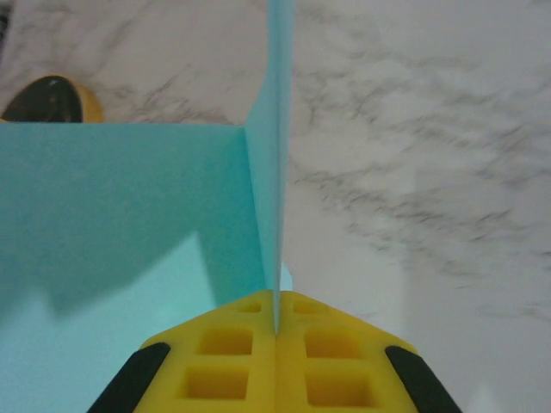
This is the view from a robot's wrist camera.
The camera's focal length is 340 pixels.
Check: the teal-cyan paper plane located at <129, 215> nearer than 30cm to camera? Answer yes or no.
Yes

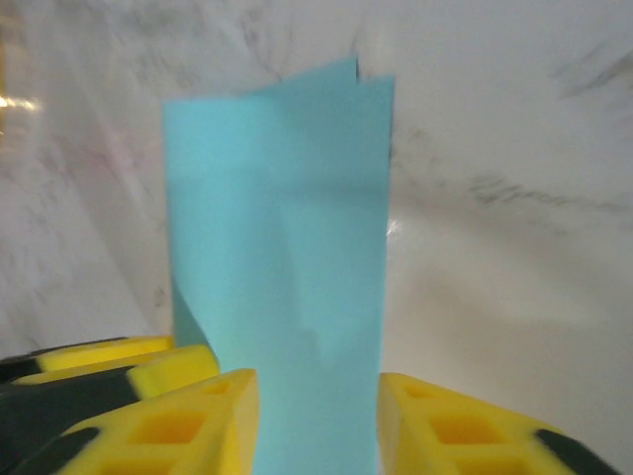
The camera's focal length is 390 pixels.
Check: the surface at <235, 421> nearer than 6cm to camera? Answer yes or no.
No

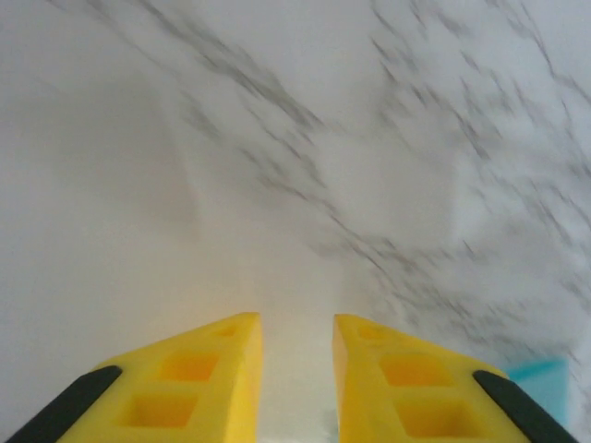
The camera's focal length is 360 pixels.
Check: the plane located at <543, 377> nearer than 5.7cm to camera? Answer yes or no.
No

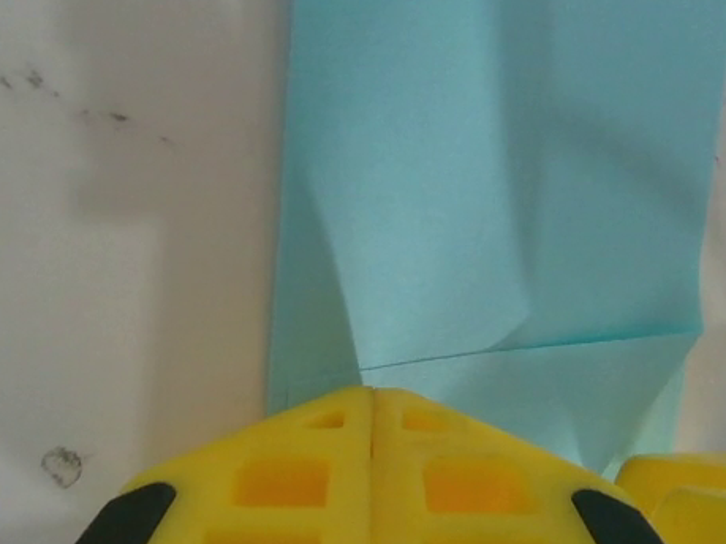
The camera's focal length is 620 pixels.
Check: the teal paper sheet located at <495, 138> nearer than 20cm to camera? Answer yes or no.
Yes

